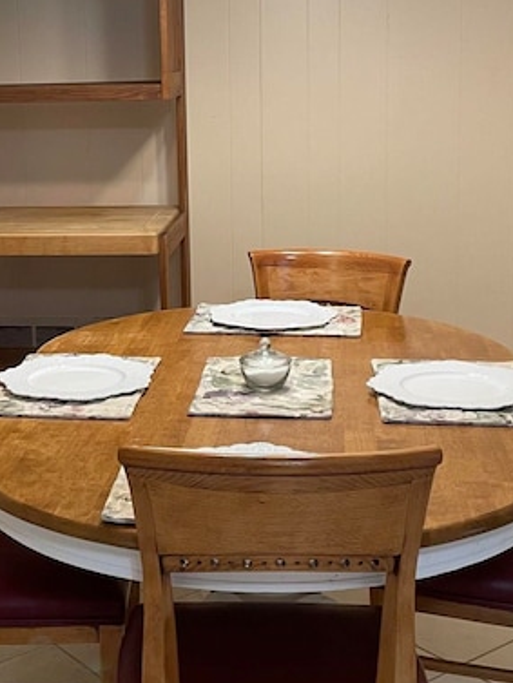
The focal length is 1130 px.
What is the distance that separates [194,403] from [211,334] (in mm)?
531

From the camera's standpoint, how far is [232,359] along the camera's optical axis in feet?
8.03

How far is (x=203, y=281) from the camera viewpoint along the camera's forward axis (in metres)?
3.80

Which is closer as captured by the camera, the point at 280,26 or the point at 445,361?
the point at 445,361

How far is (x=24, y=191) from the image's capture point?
372cm

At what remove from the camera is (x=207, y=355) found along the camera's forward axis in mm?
2503

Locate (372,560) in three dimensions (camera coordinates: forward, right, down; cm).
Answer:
(156, 15, 29)

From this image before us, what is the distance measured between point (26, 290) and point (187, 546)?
2402 mm

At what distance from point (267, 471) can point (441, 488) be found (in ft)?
1.39

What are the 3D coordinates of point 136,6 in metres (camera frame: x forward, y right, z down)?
(3.55, -0.38, -1.08)

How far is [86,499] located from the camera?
5.77ft

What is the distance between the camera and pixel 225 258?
377 cm

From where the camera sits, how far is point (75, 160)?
369cm

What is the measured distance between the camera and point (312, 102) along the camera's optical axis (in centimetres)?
363

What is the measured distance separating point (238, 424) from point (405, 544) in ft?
1.85

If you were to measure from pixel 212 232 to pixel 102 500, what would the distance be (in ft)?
6.85

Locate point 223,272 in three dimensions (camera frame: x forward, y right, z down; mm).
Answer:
(3787, -110, -232)

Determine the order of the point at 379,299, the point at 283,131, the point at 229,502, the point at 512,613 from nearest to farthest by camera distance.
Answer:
the point at 229,502 < the point at 512,613 < the point at 379,299 < the point at 283,131

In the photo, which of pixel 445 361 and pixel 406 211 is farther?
pixel 406 211

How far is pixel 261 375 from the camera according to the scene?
2207mm

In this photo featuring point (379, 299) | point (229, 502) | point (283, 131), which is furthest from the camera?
point (283, 131)

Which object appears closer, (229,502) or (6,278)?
(229,502)

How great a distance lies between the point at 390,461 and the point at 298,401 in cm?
69
